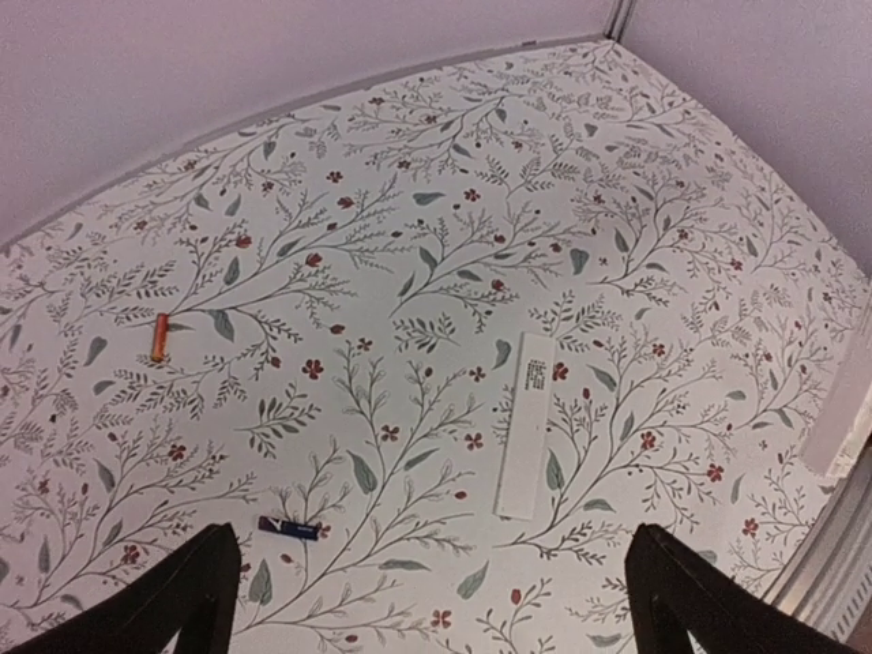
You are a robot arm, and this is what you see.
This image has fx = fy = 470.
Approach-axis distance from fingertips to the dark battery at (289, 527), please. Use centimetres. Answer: 13.9 centimetres
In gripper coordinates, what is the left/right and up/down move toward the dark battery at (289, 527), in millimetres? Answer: 99 millimetres to the left and 164 millimetres down
